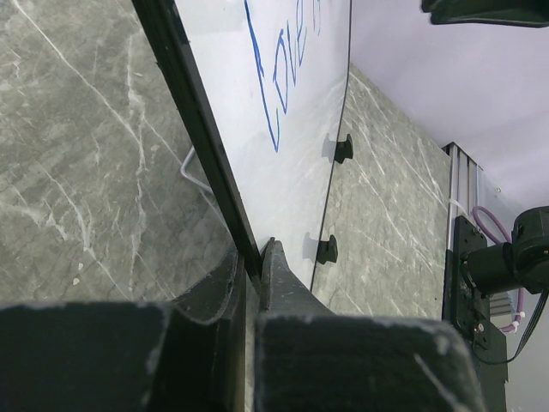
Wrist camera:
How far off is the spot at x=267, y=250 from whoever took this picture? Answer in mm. 131
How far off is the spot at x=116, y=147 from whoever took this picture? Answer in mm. 282
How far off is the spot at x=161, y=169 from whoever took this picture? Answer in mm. 296
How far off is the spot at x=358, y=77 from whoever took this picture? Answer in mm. 568
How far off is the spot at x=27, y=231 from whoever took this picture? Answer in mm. 223
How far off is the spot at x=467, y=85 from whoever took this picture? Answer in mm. 564
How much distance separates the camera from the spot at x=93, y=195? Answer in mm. 256
